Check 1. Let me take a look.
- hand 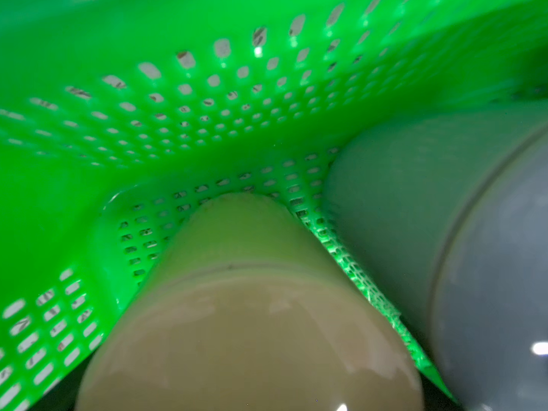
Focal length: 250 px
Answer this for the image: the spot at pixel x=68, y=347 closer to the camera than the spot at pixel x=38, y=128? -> no
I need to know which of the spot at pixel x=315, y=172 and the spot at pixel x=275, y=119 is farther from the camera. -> the spot at pixel x=315, y=172
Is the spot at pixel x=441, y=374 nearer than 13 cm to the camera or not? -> yes
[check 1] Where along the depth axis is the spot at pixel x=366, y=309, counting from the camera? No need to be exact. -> 6 cm
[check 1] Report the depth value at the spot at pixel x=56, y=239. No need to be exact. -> 11 cm
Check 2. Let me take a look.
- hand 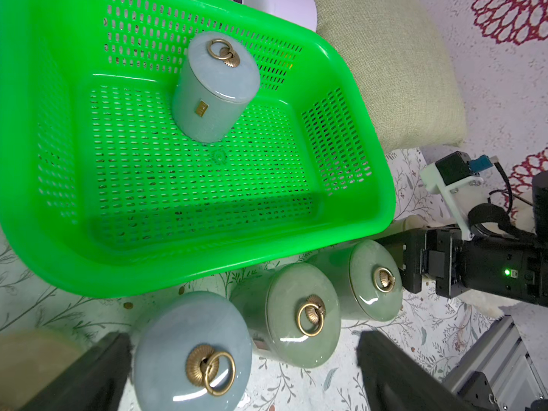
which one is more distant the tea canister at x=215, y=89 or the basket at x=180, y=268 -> the tea canister
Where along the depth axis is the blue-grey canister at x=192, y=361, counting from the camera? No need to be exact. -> 15 cm
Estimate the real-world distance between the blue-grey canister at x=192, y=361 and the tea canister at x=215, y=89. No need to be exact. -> 21 cm
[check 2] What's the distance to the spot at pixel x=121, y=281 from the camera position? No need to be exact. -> 14 cm
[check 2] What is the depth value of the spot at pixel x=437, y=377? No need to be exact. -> 43 cm
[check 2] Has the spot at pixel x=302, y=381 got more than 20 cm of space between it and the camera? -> yes
